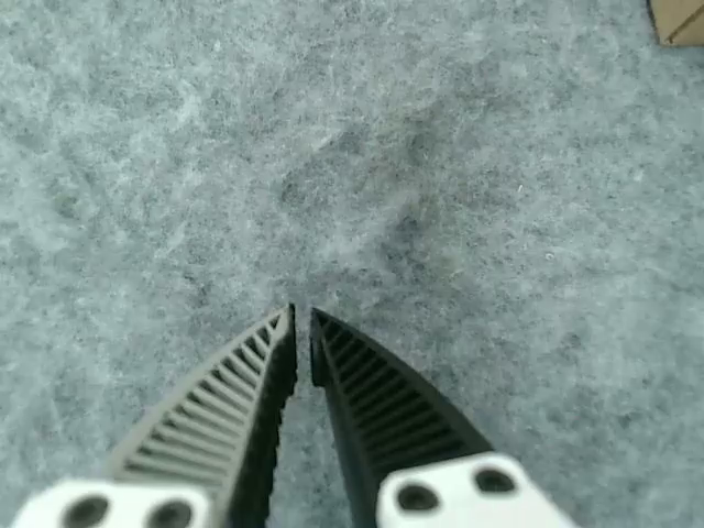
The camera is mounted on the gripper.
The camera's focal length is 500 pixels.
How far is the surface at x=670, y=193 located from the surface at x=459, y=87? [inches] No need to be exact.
Roughly 3 in in a straight line.

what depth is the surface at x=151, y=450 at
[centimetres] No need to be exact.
The camera is 9 cm from the surface at x=151, y=450.

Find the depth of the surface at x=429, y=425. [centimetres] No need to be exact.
9 cm, roughly.

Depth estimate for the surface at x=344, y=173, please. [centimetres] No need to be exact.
The depth is 16 cm.

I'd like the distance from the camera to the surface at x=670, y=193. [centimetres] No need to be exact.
Looks like 17 cm.

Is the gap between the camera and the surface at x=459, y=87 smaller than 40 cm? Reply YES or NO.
YES

